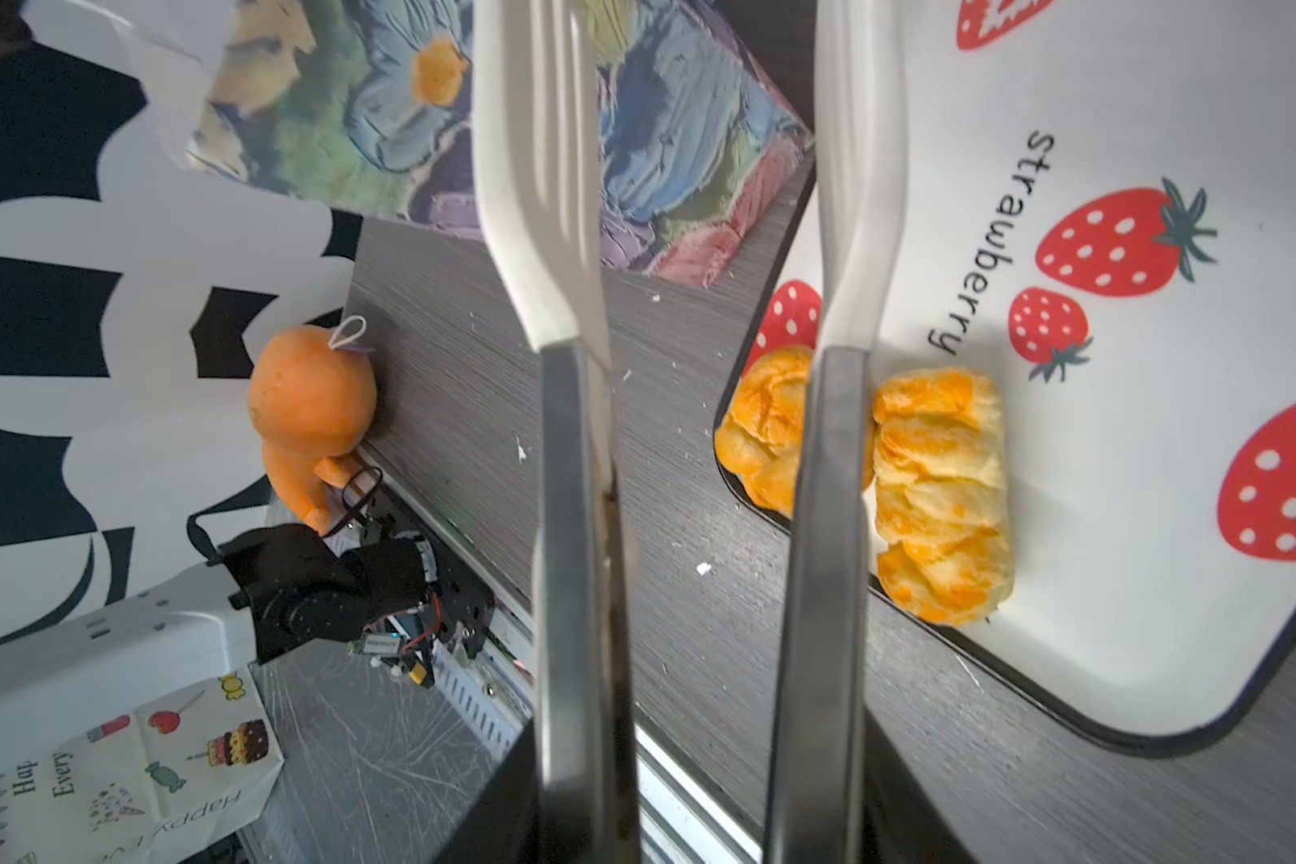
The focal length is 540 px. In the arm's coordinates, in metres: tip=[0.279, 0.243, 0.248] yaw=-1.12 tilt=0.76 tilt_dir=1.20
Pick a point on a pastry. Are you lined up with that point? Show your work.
Pastry: at (945, 567)
Going straight down, the gripper lands at: (914, 524)
Offset right in the image ≈ 0.012 m
Offset up in the image ≈ -0.017 m
Image right, in the arm's axes = (cos(yaw), sin(yaw)) = (cos(-1.12), sin(-1.12)) = (0.436, -0.900)
Image up, in the arm's axes = (-sin(yaw), cos(yaw)) = (0.900, 0.436)
Move = offset right × image right + offset up × image up = 0.012 × (0.436, -0.900) + (-0.017) × (0.900, 0.436) = (-0.010, -0.018) m
Target = tip + move = (0.279, 0.243) + (-0.010, -0.018) = (0.269, 0.225) m
Length of the move = √((-0.010)² + (-0.018)²) = 0.021 m
Lined up (within 0.02 m)? 0.021 ≥ 0.02, so no
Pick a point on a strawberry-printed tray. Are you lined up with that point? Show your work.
Strawberry-printed tray: at (1235, 328)
Going straight down, the gripper lands at: (914, 524)
Offset right in the image ≈ 0.121 m
Offset up in the image ≈ 0.080 m
Image right, in the arm's axes = (cos(yaw), sin(yaw)) = (cos(-1.12), sin(-1.12)) = (0.436, -0.900)
Image up, in the arm's axes = (-sin(yaw), cos(yaw)) = (0.900, 0.436)
Move = offset right × image right + offset up × image up = 0.121 × (0.436, -0.900) + 0.080 × (0.900, 0.436) = (0.125, -0.074) m
Target = tip + move = (0.279, 0.243) + (0.125, -0.074) = (0.404, 0.169) m
Length of the move = √(0.125² + (-0.074)²) = 0.145 m
Lined up (within 0.02 m)? 0.145 ≥ 0.02, so no
